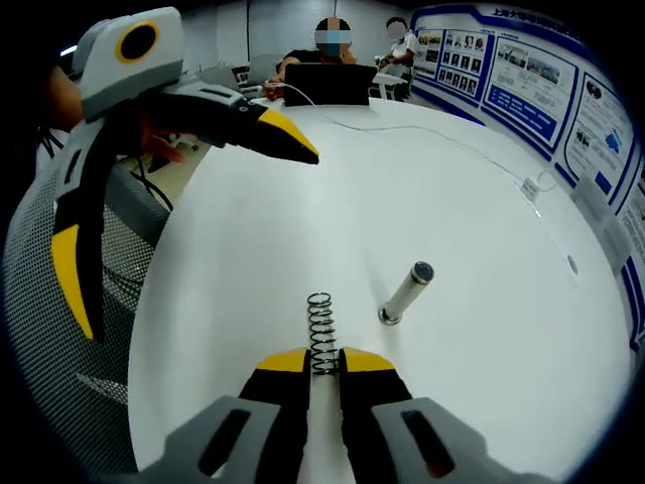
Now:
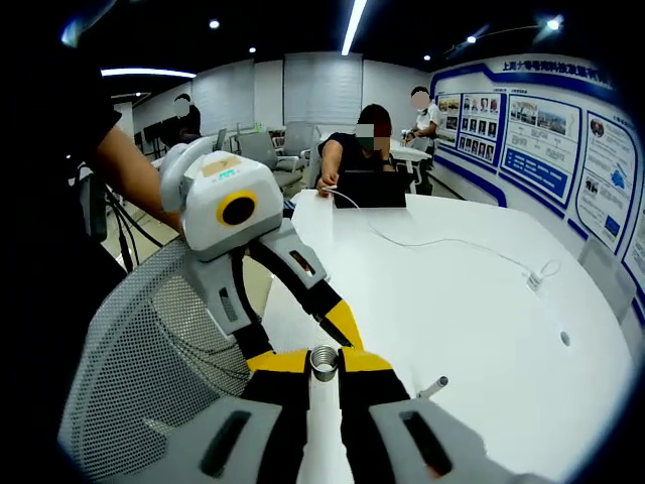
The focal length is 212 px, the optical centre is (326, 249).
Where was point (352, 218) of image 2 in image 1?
[303, 112]
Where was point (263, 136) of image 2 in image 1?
[225, 72]
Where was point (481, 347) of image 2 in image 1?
[476, 244]
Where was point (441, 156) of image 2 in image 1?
[419, 87]
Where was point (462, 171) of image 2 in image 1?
[440, 102]
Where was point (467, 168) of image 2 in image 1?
[446, 100]
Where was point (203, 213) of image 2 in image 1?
moved
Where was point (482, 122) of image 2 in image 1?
[465, 58]
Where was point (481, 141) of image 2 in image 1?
[463, 75]
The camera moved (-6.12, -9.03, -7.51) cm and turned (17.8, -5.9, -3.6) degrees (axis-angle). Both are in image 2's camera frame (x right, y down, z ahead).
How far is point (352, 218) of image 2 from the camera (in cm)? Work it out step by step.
Same point in image 1: (303, 112)
Lens distortion: too large to triangulate
Depth by eye ≈ 56.4 cm
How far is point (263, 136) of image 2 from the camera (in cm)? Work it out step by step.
Same point in image 1: (225, 72)
Lens distortion: too large to triangulate
Depth by eye ≈ 208.5 cm
